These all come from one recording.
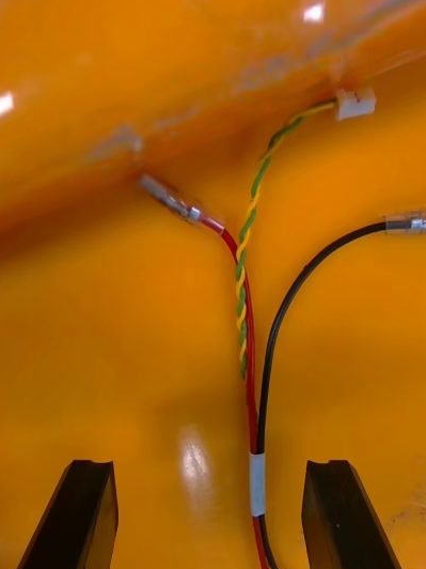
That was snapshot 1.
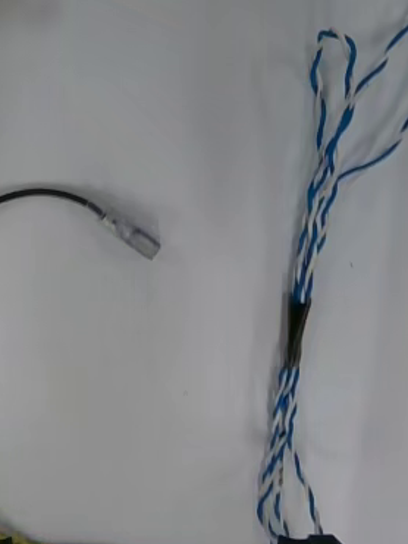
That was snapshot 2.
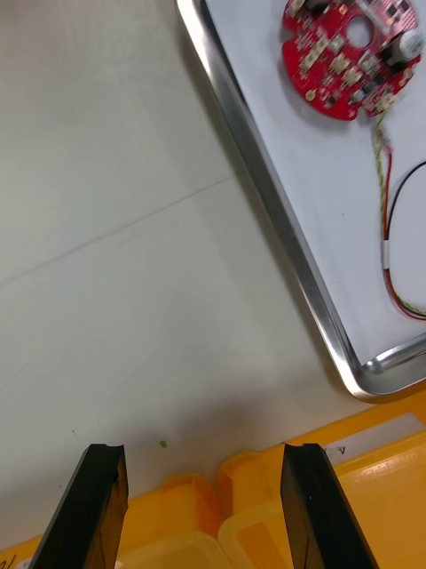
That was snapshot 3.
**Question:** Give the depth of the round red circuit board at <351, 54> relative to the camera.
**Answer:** about 21.7 cm

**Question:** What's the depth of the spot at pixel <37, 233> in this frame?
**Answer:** about 25.2 cm

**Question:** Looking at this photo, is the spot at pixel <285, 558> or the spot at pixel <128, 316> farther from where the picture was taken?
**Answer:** the spot at pixel <285, 558>

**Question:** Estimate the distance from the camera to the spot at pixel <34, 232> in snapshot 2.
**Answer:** about 15.4 cm

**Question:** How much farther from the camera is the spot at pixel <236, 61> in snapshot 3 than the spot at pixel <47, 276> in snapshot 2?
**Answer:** 6.7 cm

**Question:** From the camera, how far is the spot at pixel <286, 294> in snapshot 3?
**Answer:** about 28.0 cm

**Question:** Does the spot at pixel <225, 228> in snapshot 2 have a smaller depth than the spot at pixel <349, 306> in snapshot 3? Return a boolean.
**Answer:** true

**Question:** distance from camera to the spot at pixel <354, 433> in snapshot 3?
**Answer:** about 29.8 cm

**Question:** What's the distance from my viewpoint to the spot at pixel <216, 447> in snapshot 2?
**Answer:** about 17.7 cm

